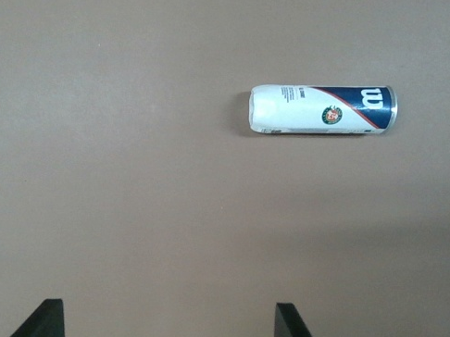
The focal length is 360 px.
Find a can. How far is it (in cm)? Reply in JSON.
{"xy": [281, 108], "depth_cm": 53.9}
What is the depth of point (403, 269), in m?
0.64
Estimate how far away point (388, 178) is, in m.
0.62
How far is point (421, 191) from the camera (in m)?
0.62
